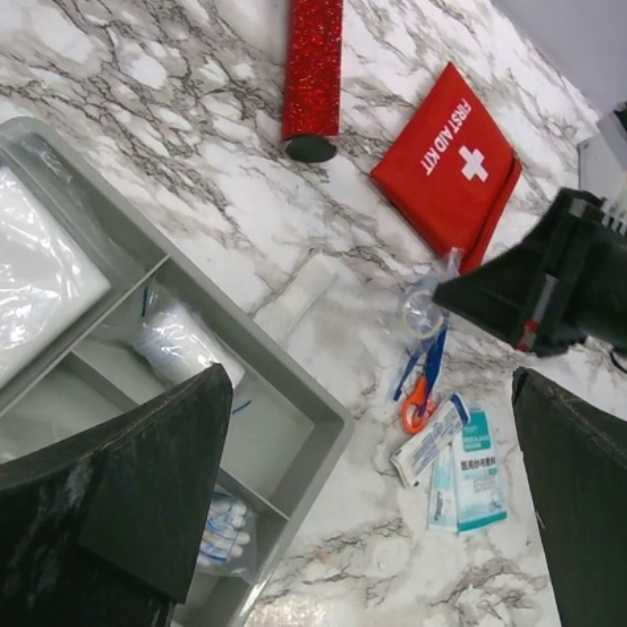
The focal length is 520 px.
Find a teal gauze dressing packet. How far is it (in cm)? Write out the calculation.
Pixel: (479, 491)
Edges: (475, 409), (482, 526)
Apparent size = √((482 - 475)² + (526 - 409)²) = 117 px
Real size ≈ 9.4 cm
Distance = focal length × real size / apparent size = 520 × 9.4 / 117 = 41.8 cm
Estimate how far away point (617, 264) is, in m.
0.285
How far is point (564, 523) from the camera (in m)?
0.106
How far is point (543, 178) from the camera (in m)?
0.607
